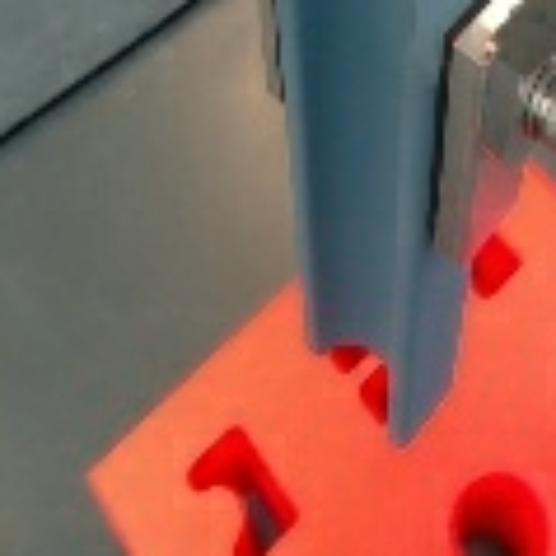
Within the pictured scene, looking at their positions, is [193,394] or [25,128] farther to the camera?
[25,128]

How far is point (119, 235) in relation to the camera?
41.2cm

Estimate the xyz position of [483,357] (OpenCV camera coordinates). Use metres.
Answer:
(0.087, 0.025, 0.303)

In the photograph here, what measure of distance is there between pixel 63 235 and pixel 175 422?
0.149 meters

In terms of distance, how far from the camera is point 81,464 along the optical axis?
1.162 ft

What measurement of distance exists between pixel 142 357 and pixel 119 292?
35 mm

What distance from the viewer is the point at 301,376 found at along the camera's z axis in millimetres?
307

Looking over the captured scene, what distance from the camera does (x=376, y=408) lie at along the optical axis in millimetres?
314

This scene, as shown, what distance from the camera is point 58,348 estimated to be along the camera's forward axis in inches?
15.12

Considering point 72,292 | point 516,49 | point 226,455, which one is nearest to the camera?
point 516,49

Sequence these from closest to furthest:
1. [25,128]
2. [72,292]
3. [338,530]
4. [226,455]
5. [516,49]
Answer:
1. [516,49]
2. [338,530]
3. [226,455]
4. [72,292]
5. [25,128]

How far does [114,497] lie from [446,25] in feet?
0.732

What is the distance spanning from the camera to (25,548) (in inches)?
13.34

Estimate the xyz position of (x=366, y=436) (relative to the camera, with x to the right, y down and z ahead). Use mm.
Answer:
(36, 48, 293)

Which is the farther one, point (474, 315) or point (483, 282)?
point (483, 282)

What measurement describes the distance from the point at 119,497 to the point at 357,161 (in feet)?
0.597

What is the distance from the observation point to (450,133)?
0.375 ft

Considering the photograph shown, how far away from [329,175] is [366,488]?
0.498ft

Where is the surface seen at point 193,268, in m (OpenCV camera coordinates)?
(-0.044, -0.004, 0.398)

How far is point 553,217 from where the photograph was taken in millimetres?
331

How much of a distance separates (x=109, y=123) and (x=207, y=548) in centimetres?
23.8

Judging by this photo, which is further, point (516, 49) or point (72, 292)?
point (72, 292)

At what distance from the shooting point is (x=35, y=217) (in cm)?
42.4
